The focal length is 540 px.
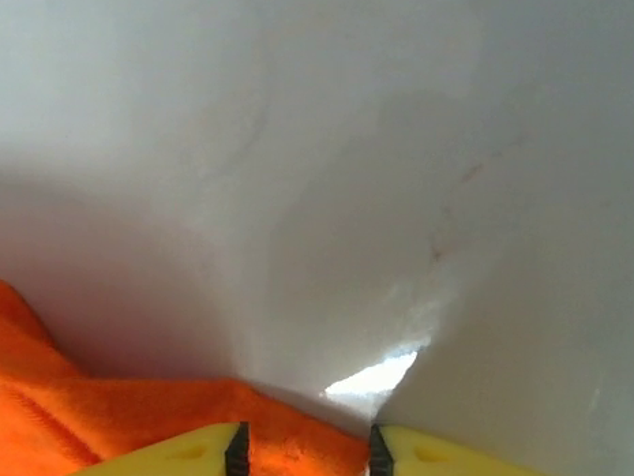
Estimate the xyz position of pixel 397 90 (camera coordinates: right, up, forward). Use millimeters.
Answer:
(10, 18, 65)

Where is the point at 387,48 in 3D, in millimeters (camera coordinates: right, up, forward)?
(8, 22, 63)

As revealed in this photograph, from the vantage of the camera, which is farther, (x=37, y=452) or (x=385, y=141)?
(x=37, y=452)

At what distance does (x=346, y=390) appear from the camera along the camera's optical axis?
88mm

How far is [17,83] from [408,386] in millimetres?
78

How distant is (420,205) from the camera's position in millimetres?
70

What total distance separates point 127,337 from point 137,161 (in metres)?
0.037

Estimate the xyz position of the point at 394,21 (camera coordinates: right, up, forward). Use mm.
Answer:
(9, 25, 62)

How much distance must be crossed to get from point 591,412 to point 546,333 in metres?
0.014

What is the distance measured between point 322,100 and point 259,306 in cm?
3.5

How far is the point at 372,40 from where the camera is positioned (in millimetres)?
63

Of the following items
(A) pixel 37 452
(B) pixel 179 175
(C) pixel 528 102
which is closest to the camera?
(C) pixel 528 102

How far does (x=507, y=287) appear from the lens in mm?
71

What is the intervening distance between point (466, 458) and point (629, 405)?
23mm

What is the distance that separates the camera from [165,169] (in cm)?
8.1

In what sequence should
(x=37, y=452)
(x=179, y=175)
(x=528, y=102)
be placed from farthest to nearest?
(x=37, y=452), (x=179, y=175), (x=528, y=102)

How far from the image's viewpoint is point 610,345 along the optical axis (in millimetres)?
69

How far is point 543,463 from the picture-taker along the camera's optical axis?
0.081m

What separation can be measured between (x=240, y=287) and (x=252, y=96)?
0.031 m

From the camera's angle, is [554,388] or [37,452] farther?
[37,452]

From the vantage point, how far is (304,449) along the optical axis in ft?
0.293

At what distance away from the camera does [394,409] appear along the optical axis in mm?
87

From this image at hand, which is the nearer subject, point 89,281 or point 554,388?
point 554,388
